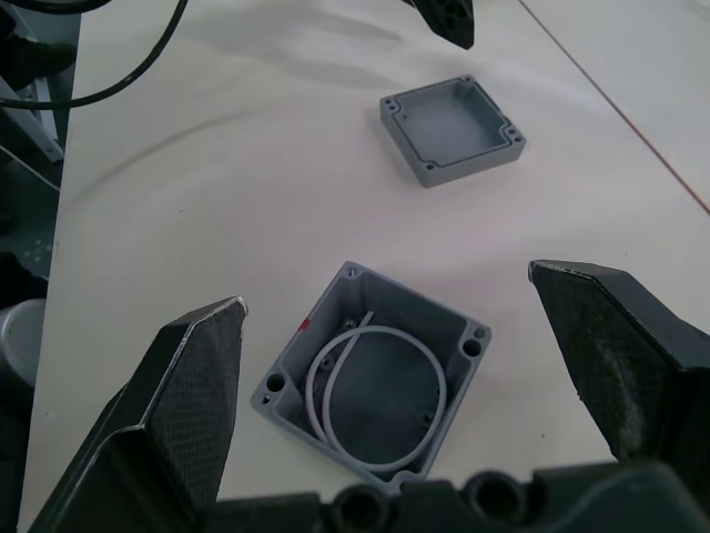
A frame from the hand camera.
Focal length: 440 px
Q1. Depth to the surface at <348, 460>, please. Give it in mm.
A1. 164mm.

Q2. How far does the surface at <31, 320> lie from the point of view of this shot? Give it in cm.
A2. 22.4cm.

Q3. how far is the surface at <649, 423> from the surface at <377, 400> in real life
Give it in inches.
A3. 5.5in.

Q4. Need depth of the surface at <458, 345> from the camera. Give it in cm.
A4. 16.7cm.

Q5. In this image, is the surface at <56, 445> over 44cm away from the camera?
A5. No.

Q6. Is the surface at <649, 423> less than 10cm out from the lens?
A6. Yes.

